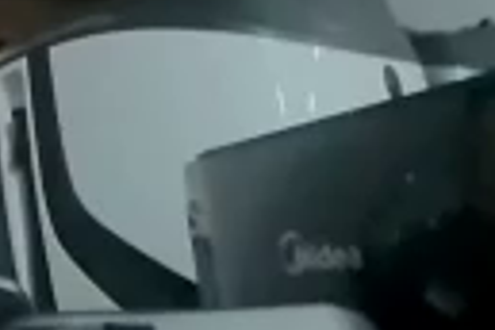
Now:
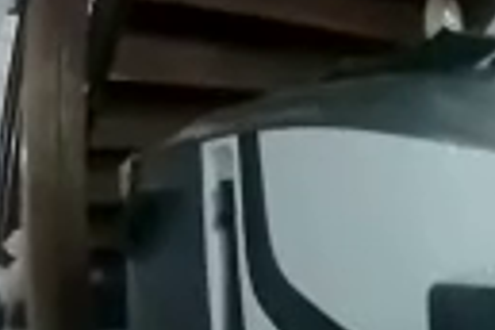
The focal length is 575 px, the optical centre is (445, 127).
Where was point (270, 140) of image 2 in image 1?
[61, 54]
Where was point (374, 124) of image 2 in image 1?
[174, 21]
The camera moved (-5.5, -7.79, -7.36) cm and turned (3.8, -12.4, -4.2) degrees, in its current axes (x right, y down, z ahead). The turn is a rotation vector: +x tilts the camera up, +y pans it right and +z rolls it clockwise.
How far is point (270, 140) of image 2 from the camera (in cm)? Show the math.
In image 1: (61, 54)
Lens distortion: too large to triangulate
Depth by eye ≈ 68.3 cm
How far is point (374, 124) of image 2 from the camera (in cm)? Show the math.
In image 1: (174, 21)
Lens distortion: too large to triangulate
Depth by eye ≈ 64.9 cm
